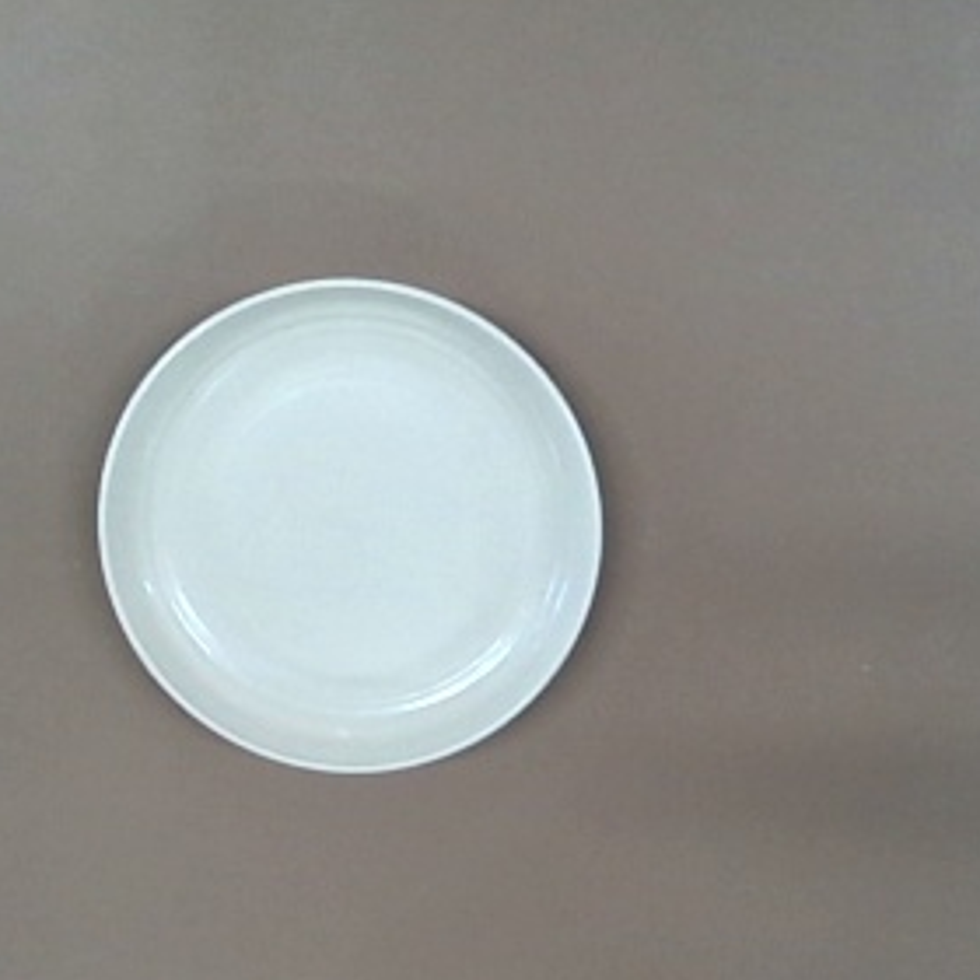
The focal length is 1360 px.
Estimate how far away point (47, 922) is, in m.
0.611
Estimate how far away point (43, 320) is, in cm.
54.0
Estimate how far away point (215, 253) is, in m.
0.531
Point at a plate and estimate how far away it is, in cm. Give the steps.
Position in the image: (348, 526)
Endpoints: (99, 526), (600, 526)
Span in pixels = 600 − 99 = 501 px
Real span ≈ 19.9 cm
Distance = focal length × real span ÷ span in pixels = 1360 × 19.9 ÷ 501 = 54.0 cm
